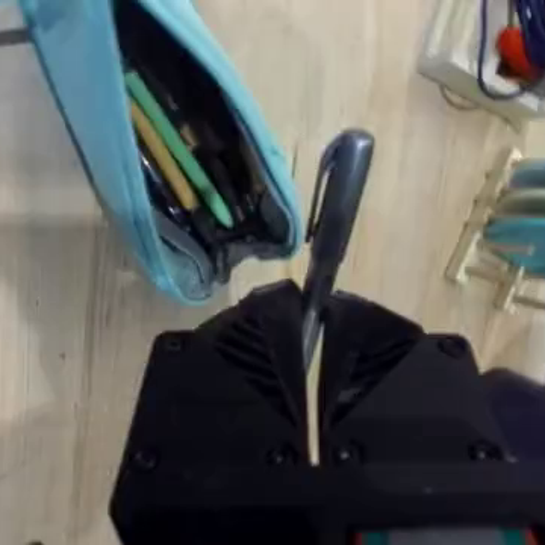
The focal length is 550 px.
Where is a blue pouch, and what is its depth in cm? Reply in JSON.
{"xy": [80, 29], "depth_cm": 27.0}
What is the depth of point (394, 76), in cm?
43.6
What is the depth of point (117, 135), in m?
0.271
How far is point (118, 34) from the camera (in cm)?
31.0
